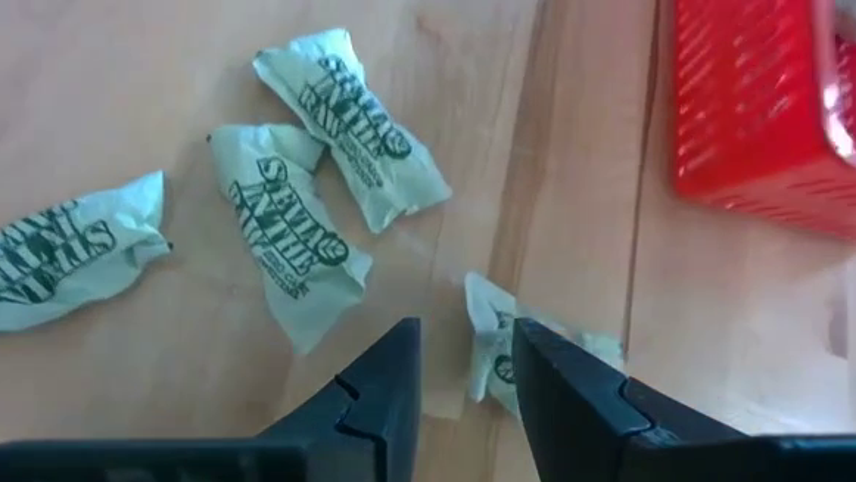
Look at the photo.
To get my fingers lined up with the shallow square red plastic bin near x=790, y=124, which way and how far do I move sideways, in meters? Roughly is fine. 0.07 m to the right
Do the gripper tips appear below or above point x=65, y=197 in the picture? below
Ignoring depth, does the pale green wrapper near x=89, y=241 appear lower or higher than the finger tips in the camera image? higher
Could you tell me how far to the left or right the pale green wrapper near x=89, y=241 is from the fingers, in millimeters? 81 mm to the left
